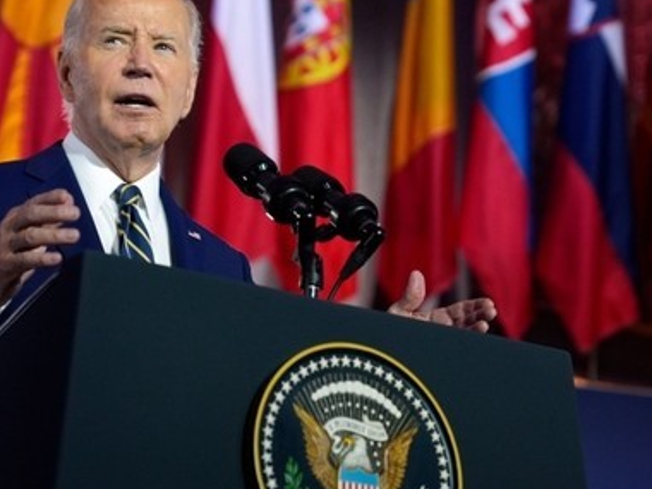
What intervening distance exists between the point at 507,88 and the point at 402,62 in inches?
16.9

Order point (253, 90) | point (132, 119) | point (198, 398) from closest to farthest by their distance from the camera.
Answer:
point (198, 398), point (132, 119), point (253, 90)

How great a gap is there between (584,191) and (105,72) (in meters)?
3.87

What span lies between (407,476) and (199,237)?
105 cm

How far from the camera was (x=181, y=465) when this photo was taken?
137cm

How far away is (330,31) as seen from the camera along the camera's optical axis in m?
5.84

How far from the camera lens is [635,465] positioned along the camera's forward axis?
19.1 feet

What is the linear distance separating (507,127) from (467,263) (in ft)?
1.79

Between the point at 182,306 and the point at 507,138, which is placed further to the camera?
the point at 507,138

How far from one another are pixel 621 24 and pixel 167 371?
5.35 metres

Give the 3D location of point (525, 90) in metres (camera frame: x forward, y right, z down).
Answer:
(6.06, 0.78, -0.60)

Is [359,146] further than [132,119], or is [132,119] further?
[359,146]

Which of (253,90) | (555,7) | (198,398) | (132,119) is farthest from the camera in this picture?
(555,7)

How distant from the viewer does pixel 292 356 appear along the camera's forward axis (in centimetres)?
146

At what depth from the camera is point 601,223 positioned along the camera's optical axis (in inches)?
239

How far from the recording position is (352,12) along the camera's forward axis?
653 centimetres

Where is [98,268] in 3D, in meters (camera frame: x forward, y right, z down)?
(1.38, -0.20, 0.02)

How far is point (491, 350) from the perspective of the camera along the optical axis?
1.63 m

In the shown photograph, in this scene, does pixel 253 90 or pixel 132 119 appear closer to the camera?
pixel 132 119

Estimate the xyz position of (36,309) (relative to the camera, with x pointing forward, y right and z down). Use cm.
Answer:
(145, -27, 6)

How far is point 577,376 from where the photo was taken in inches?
247

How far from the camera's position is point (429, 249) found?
19.1ft

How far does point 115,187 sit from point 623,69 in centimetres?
414
